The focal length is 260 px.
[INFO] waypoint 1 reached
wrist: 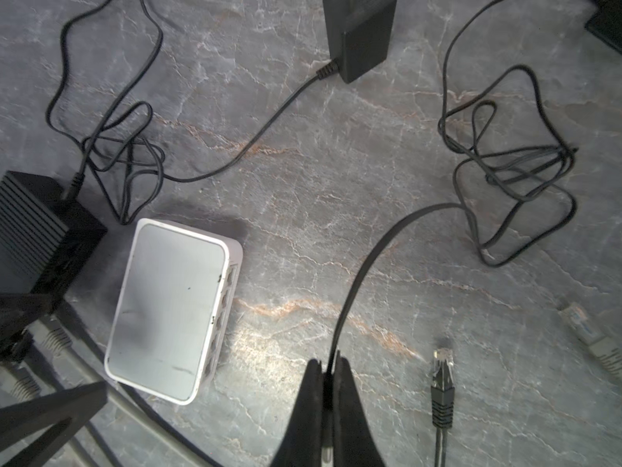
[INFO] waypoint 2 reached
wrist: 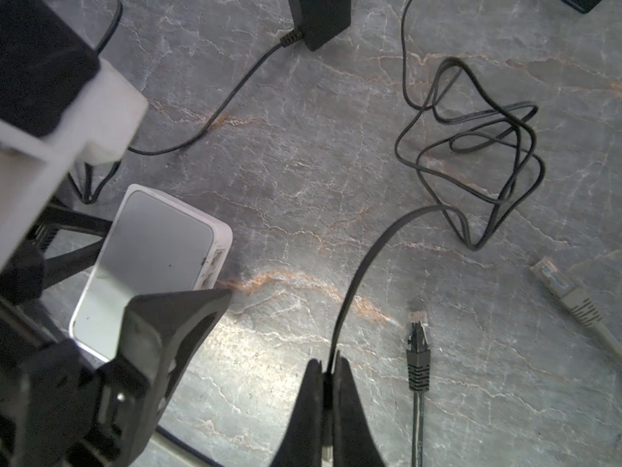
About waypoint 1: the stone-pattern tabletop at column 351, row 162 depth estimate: 0.182m
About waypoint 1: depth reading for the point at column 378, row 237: 0.178m
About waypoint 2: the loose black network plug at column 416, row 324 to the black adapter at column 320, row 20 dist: 0.187m
